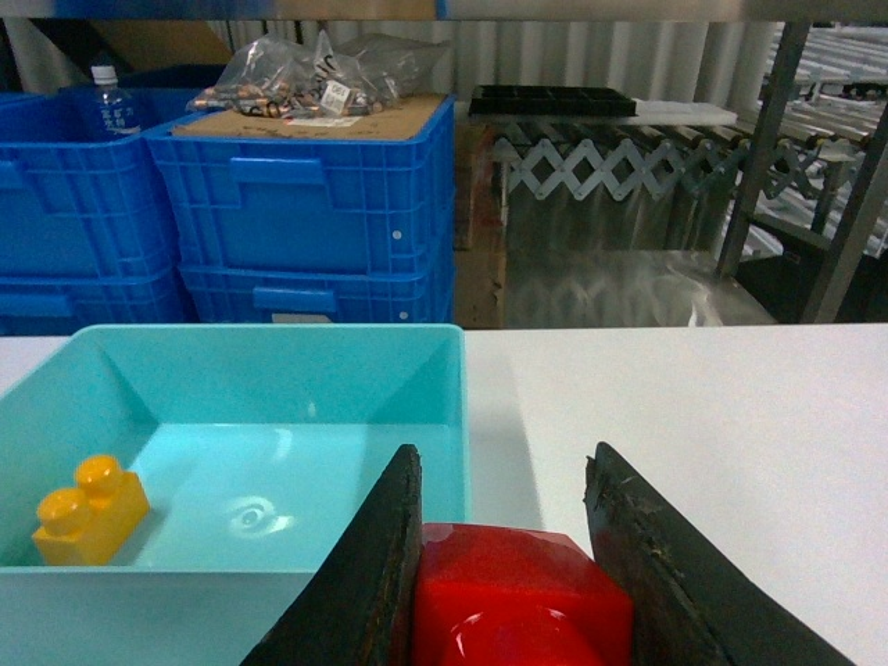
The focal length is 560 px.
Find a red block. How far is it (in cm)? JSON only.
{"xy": [516, 597], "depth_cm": 7.5}
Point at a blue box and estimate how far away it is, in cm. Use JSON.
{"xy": [257, 433], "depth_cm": 48.7}
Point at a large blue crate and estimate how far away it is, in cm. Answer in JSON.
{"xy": [353, 207], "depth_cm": 63.0}
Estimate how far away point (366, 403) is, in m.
0.48
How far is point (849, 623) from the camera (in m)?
0.35
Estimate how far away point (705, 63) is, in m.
1.94
